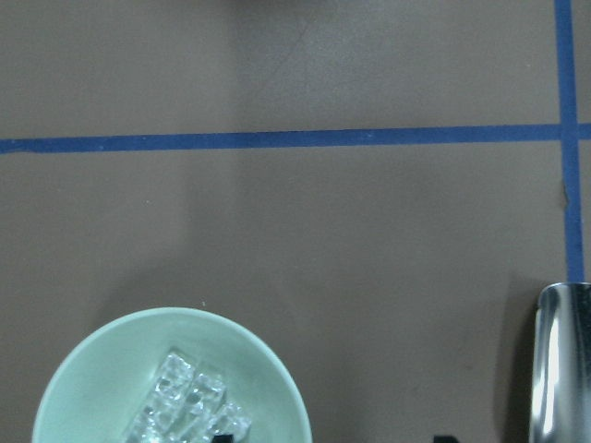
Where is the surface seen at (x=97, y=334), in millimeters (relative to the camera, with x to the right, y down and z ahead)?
(-109, 63, 233)

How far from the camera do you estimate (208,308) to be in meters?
0.26

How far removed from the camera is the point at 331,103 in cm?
26.7

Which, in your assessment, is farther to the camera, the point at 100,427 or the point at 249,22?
the point at 249,22

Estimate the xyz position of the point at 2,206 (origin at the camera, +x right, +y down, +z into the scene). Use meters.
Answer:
(-0.190, -0.009, 0.275)

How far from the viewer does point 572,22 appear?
0.859ft

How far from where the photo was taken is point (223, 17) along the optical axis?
0.901 ft

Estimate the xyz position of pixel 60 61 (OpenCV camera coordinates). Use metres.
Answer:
(-0.155, -0.104, 0.279)

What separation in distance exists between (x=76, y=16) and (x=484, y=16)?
26.3cm

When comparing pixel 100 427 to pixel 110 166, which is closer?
pixel 100 427

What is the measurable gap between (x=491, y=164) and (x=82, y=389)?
0.897 ft

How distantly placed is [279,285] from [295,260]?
0.060 feet

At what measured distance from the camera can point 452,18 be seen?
26.6 centimetres

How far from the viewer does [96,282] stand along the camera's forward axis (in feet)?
0.88

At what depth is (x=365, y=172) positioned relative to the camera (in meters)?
0.26

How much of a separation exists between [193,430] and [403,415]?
0.12 m

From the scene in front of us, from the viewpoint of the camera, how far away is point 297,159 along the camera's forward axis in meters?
0.27

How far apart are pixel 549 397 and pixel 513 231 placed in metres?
0.09

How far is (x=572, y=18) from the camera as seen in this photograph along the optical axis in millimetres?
262

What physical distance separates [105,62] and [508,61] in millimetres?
255
